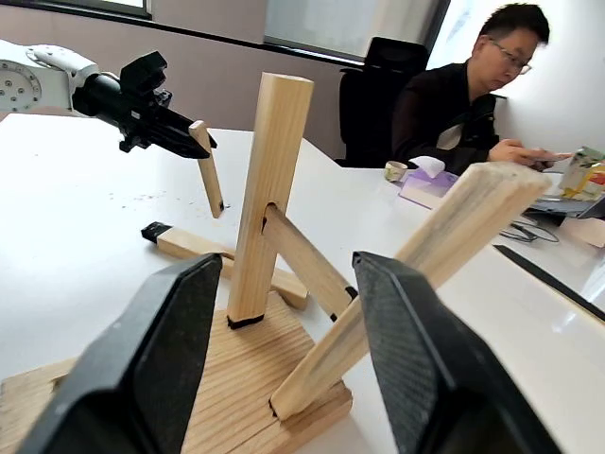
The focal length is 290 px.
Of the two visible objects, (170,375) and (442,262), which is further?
(442,262)

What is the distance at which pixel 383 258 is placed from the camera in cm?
9.6

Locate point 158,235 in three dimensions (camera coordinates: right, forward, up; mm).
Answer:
(-182, 381, 11)

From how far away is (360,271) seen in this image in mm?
102

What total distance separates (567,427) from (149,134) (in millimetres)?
534

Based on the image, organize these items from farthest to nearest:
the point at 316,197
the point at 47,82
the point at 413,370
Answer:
the point at 316,197 > the point at 47,82 > the point at 413,370

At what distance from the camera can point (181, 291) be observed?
0.072 metres

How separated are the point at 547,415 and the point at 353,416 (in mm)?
209

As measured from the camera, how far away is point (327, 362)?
0.176m

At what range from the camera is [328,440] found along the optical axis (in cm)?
23.4

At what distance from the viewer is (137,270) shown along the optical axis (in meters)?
0.344

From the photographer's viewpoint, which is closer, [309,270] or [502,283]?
[309,270]

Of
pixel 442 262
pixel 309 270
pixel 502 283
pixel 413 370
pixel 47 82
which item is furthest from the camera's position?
pixel 502 283

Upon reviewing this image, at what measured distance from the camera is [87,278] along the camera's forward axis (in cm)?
32.3

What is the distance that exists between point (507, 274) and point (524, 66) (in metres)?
0.792

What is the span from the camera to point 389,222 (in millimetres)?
572

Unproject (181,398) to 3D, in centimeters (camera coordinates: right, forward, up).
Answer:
(-2.9, 7.2, -3.9)

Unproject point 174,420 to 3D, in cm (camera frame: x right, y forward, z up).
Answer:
(-2.9, 6.9, -4.2)

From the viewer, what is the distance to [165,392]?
0.064 meters

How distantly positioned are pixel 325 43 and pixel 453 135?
92.9 centimetres

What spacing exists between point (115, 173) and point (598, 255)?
1021 mm

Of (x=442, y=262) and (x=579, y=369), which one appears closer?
(x=442, y=262)

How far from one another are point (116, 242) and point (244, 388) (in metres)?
0.269
